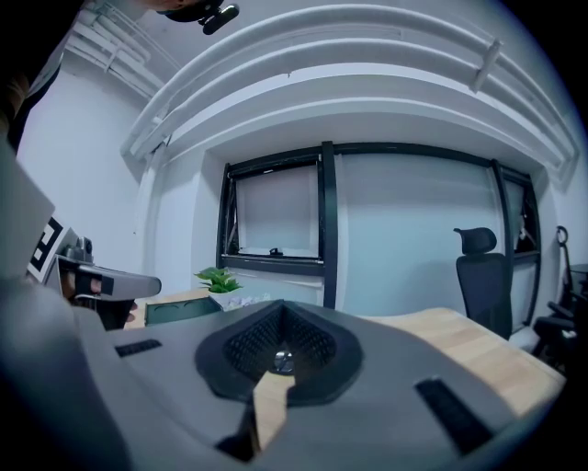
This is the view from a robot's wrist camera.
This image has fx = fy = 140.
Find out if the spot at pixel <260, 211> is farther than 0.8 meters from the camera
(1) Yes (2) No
(1)
